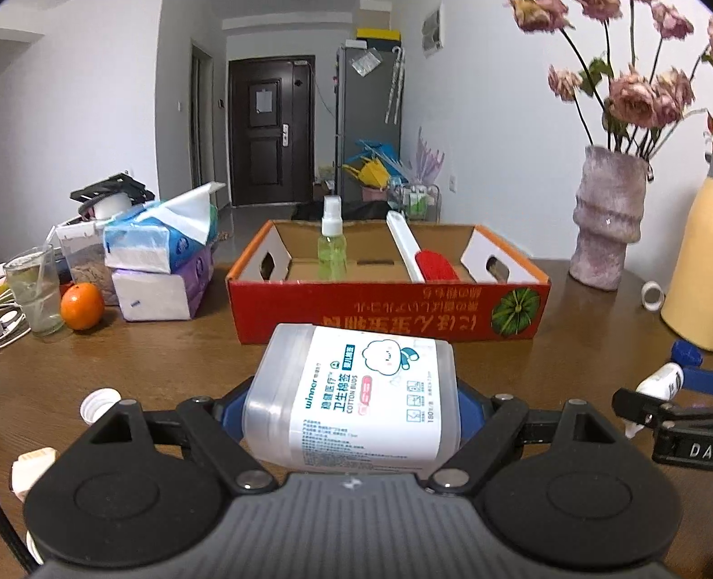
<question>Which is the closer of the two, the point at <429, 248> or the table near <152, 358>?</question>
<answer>The table near <152, 358></answer>
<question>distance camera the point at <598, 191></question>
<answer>~17.0 inches</answer>
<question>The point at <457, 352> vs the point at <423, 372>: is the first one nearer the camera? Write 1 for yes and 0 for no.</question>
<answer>0</answer>
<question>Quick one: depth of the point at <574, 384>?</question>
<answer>~10.7 inches</answer>
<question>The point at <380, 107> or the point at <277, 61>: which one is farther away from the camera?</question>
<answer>The point at <277, 61></answer>
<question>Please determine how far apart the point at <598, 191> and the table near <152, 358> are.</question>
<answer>~26.0 inches</answer>
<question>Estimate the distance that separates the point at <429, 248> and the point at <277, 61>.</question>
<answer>~176.9 inches</answer>
